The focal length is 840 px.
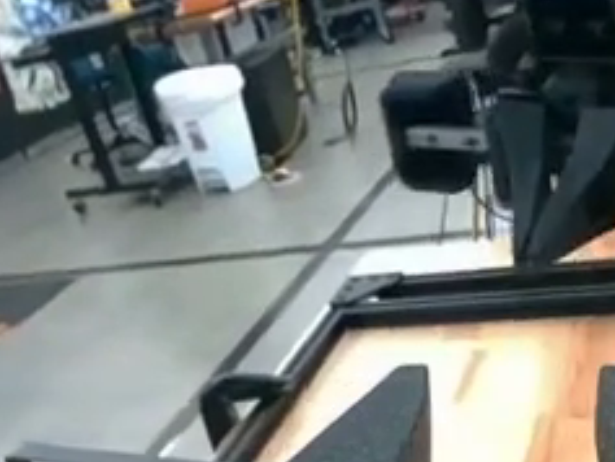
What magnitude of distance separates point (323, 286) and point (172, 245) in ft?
3.622

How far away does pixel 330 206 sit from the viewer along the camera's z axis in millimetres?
3879

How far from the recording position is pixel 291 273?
3.299 metres

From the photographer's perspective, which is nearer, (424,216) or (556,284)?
(556,284)

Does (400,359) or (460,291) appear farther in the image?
(460,291)

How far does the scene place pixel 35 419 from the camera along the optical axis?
2.775 meters

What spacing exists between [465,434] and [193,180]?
4313 mm

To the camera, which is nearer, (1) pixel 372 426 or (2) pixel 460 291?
(1) pixel 372 426

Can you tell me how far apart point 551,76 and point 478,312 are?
0.419 metres

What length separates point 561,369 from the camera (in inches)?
25.61

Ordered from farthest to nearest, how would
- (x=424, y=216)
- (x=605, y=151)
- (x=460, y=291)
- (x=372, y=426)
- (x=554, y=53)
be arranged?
(x=424, y=216) → (x=460, y=291) → (x=554, y=53) → (x=605, y=151) → (x=372, y=426)

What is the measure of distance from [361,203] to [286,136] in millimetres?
1154

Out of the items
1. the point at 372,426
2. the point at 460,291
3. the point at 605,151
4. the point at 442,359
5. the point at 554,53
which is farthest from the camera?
the point at 460,291

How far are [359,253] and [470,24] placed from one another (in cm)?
213.9

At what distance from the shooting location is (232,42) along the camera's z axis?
552.7 cm

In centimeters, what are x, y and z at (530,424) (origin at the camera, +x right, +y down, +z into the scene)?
(16.5, 14.2, 59.8)

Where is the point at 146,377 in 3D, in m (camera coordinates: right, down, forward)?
(-0.507, 0.478, 2.828)

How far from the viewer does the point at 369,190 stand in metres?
3.968

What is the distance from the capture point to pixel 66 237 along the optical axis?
14.741ft

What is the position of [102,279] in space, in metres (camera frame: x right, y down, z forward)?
(-0.858, 0.210, 3.784)

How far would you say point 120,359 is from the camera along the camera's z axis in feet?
9.882

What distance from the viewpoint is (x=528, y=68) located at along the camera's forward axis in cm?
37.7

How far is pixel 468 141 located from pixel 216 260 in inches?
128.48
